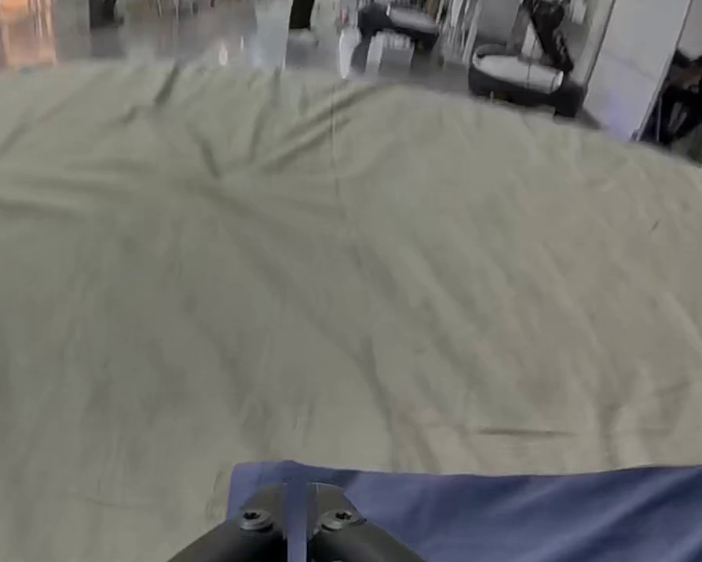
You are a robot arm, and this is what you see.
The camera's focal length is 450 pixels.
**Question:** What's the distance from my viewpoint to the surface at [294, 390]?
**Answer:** about 255 mm

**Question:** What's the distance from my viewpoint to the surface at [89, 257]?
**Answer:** about 305 mm

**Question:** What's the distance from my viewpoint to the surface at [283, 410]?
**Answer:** about 244 mm

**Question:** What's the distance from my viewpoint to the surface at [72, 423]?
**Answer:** about 205 mm

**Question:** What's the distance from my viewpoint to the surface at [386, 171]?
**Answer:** about 502 mm

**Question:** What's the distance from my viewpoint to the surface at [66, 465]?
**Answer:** about 186 mm

